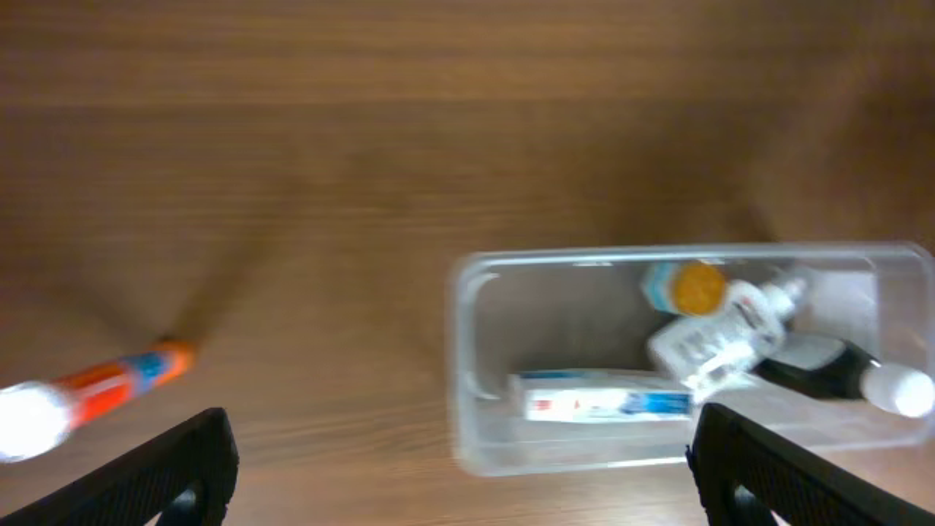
Input: Work out how far the gripper fingertips are from the white bottle at pixel 706,349.
Output: 32.3 centimeters
Input: i need the depth for the container at pixel 552,311
Output: 38.2 centimeters
Input: Looking at the image, how far left or right of the fingertips is the container at pixel 552,311?
Output: right by 6.8 centimeters
